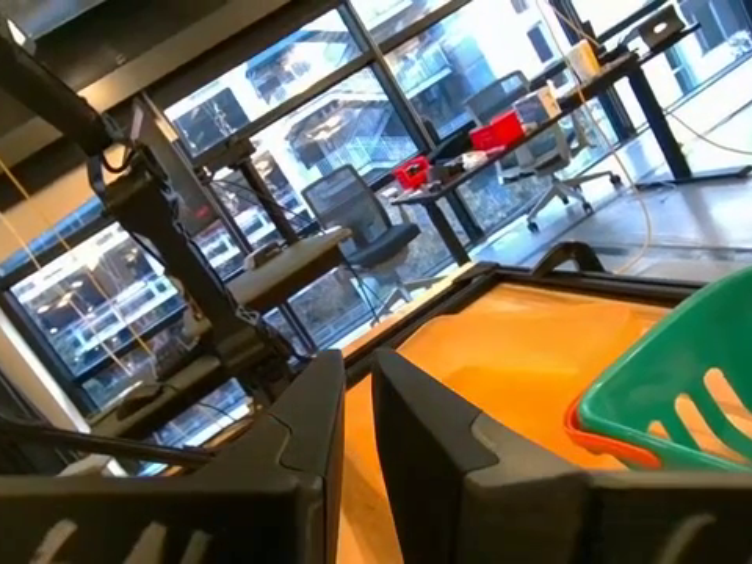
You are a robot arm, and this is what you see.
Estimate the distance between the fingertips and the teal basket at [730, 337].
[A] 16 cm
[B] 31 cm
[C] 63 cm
[B] 31 cm

